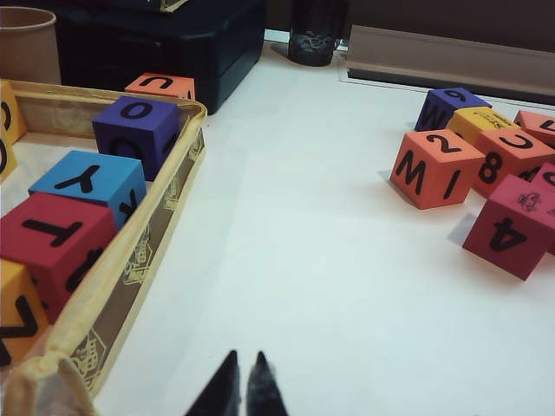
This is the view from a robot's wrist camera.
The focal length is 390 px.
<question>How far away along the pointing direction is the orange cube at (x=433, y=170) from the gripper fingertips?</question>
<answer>24.1 cm</answer>
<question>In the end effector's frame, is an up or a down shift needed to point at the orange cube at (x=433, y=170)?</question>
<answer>down</answer>
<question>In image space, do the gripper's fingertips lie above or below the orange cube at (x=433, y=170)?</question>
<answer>below</answer>
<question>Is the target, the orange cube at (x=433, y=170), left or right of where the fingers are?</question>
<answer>right</answer>
